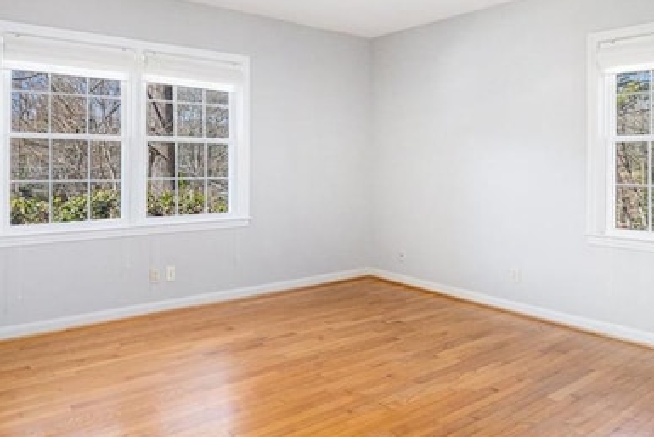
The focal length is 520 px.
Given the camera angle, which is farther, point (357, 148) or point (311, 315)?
point (357, 148)

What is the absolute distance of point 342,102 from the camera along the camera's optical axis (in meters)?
5.74

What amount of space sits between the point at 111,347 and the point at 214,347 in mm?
721

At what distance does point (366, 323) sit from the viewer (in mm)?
4409

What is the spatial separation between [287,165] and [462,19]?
86.3 inches

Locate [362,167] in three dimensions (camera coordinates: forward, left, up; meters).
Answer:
(6.02, -0.38, 0.60)

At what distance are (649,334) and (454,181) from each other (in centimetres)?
195

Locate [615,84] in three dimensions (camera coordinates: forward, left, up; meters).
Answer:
(4.29, -2.19, 1.06)

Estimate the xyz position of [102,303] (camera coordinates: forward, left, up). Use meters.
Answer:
(4.07, 1.81, -0.68)

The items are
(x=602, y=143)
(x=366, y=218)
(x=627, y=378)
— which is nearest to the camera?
(x=627, y=378)

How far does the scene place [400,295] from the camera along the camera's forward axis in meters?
5.37

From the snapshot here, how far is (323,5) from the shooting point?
466 cm

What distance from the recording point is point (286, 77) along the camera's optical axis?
17.1 feet

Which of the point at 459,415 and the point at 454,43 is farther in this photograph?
the point at 454,43

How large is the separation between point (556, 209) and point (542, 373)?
1583 millimetres

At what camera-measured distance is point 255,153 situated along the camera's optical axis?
5010mm

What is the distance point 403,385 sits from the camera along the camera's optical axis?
10.7 ft

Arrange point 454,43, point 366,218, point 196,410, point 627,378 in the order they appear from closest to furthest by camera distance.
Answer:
point 196,410
point 627,378
point 454,43
point 366,218

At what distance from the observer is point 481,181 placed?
5110 mm

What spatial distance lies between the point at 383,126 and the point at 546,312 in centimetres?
246

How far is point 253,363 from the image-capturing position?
3.46 m

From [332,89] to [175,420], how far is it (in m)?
3.92

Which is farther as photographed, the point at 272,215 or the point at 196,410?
the point at 272,215
